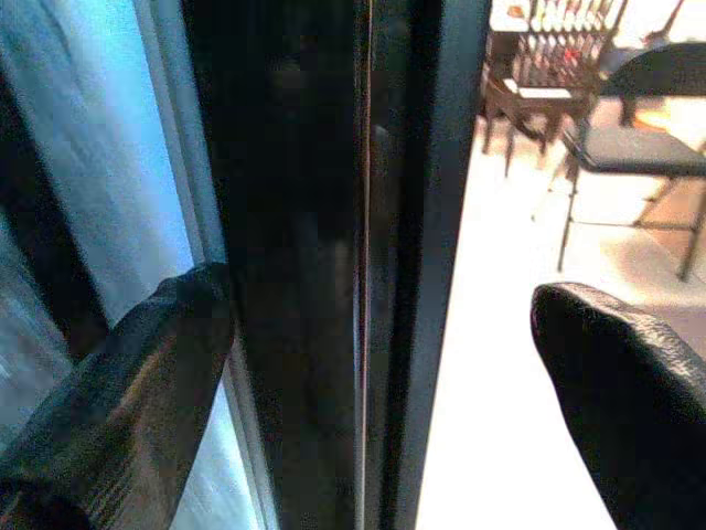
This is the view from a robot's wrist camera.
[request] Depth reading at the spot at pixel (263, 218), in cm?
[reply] 8.8 cm from the camera.
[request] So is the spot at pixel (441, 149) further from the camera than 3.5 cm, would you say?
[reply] yes
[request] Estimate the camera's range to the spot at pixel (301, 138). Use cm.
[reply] The depth is 8.0 cm.
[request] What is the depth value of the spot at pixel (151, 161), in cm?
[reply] About 9.4 cm from the camera.
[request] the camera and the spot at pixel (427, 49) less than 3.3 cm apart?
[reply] no
